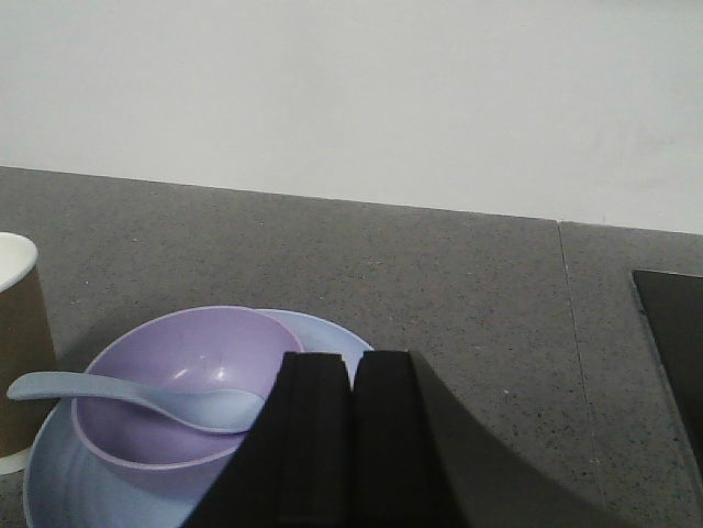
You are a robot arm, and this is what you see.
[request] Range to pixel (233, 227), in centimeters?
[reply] Estimated at 63 cm.
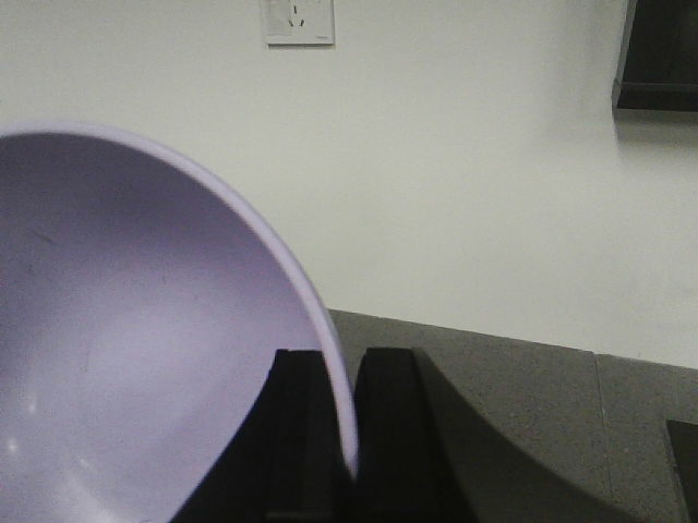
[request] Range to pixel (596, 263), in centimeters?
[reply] Estimated at 64 cm.
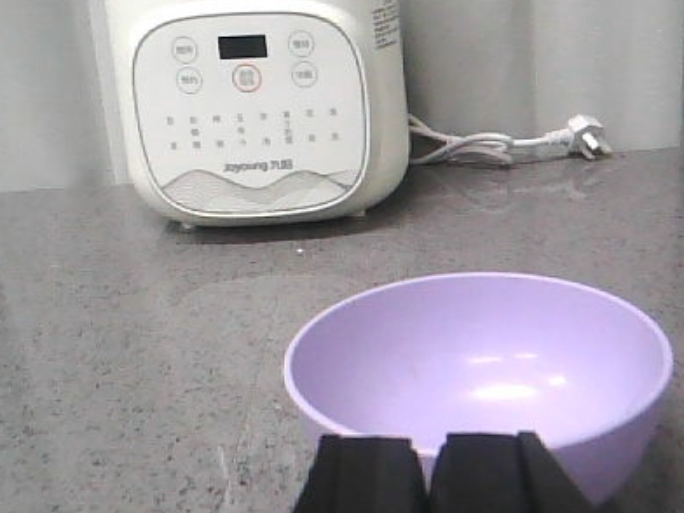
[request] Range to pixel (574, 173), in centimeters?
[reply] Estimated at 70 cm.
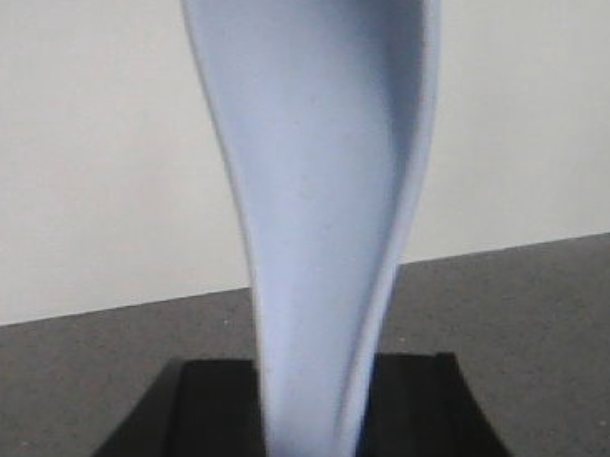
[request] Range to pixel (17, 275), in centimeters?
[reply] Estimated at 71 cm.
